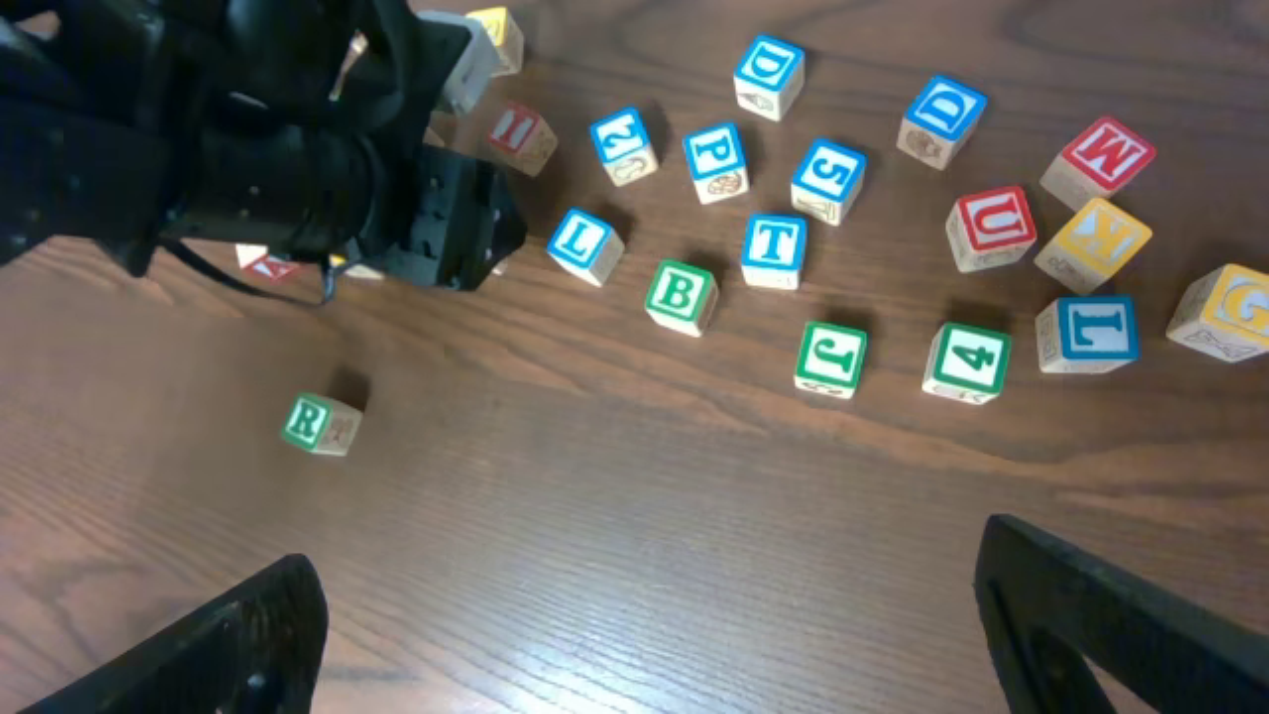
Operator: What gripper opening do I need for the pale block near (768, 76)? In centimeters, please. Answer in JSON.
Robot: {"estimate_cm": 3.8}
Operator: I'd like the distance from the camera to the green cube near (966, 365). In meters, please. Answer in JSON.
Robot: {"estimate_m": 0.301}
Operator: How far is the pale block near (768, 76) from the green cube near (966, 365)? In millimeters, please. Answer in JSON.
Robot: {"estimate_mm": 190}
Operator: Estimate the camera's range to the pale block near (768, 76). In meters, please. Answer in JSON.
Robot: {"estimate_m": 0.361}
